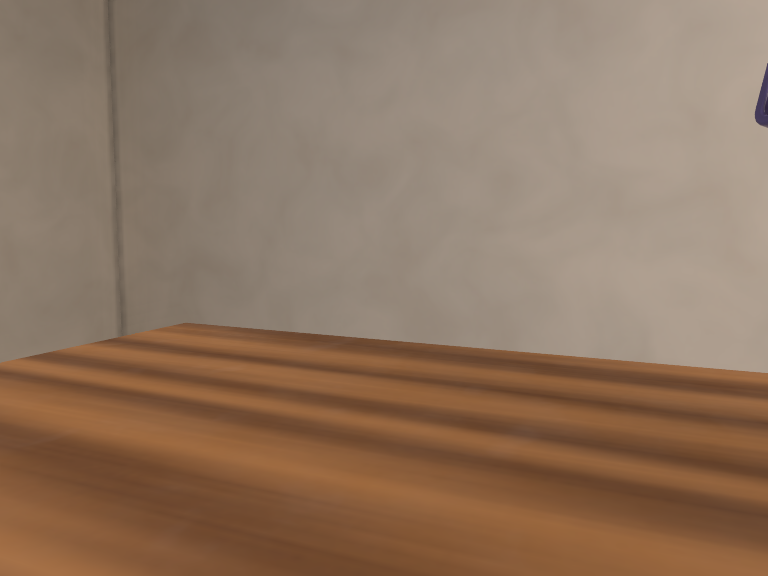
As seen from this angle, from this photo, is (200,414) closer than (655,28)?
Yes

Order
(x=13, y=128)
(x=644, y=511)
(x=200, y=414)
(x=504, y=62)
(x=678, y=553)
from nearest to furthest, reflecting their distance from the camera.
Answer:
(x=678, y=553) < (x=644, y=511) < (x=200, y=414) < (x=504, y=62) < (x=13, y=128)

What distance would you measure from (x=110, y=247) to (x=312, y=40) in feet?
5.327

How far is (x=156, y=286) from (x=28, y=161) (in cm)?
87.9

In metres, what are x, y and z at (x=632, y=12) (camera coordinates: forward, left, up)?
(2.389, -0.951, 1.054)

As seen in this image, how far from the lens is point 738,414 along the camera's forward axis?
24.8 centimetres

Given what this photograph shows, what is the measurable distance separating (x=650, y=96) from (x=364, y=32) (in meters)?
1.267

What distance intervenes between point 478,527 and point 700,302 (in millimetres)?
2534

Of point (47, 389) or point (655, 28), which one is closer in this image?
point (47, 389)

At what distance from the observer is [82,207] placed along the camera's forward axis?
332.2 centimetres

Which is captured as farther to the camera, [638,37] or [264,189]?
[264,189]

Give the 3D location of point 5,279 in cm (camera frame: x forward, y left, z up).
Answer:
(294.6, 178.6, 4.0)

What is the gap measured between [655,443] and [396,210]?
105.18 inches

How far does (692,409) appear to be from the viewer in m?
0.254

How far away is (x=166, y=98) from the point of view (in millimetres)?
3315

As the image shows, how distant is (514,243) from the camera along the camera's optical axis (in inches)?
104.52

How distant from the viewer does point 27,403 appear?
259 mm

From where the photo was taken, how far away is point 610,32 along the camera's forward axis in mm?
2427

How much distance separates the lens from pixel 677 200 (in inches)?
94.12

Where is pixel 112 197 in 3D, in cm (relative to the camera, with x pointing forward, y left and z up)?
(350.2, 152.3, 50.8)

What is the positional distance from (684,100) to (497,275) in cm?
97.7

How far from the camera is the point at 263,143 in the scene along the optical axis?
310.3 cm

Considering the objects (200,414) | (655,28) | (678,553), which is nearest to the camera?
(678,553)
